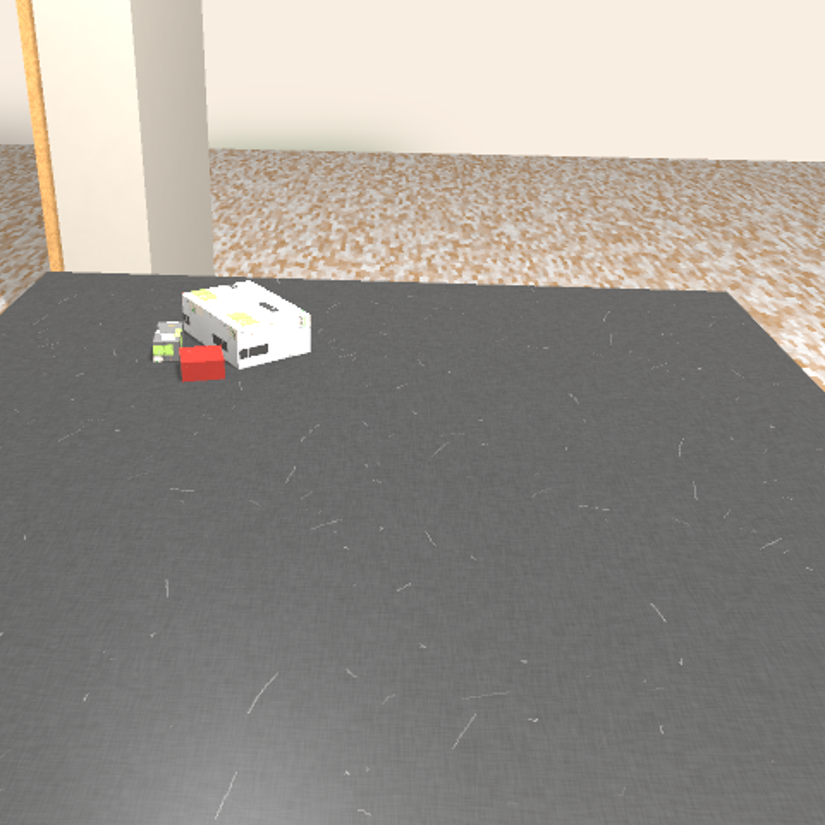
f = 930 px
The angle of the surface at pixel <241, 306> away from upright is 90 deg.
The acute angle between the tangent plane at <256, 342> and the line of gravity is 0 deg.
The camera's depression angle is 26 deg.
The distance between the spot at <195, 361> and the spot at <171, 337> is 0.07 m.
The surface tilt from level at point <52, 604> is 0 deg.
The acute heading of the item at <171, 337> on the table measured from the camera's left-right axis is 82 deg.
